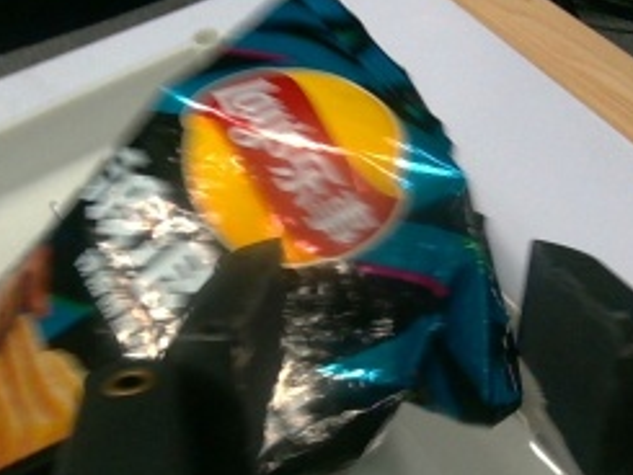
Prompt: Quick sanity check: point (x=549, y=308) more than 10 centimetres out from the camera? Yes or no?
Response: No.

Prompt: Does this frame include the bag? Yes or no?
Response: Yes.

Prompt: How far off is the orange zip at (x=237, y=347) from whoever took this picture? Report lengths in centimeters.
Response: I don't see any orange zip in this image.

